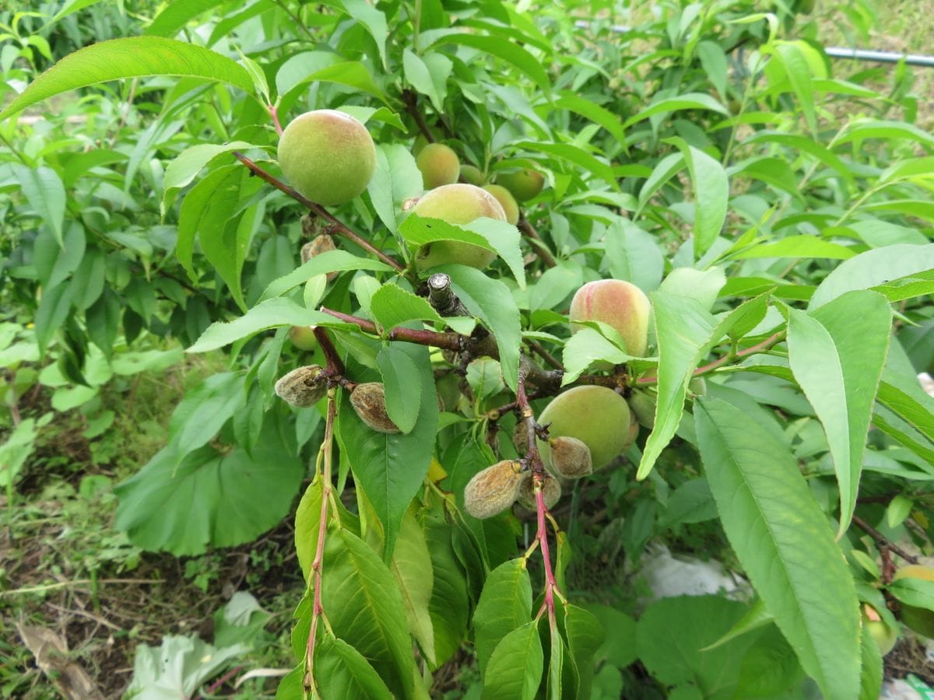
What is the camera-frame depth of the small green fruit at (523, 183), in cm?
44.3
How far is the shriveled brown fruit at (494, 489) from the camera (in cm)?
25.0
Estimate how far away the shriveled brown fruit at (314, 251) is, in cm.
28.6
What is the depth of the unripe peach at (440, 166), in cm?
38.3
